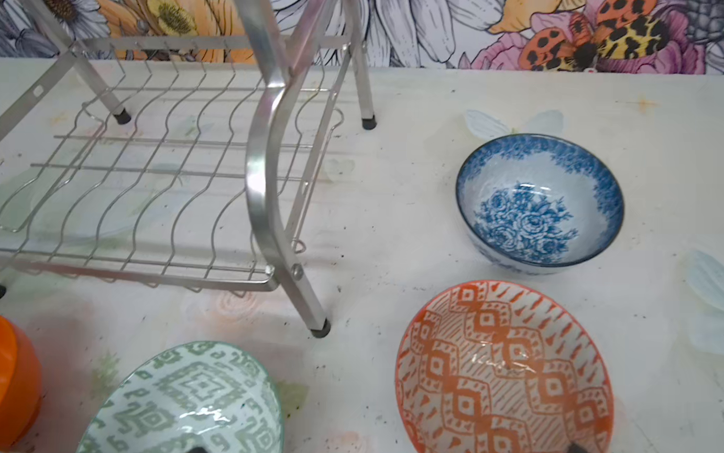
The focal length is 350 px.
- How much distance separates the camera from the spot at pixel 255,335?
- ~28.3 cm
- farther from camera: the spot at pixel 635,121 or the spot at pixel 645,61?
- the spot at pixel 645,61
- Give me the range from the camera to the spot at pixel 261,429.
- ~22.9 cm
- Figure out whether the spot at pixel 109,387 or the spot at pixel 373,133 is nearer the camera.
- the spot at pixel 109,387
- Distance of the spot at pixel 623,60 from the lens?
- ~41.9 cm
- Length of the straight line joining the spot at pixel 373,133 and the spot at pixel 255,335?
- ~23.3 cm
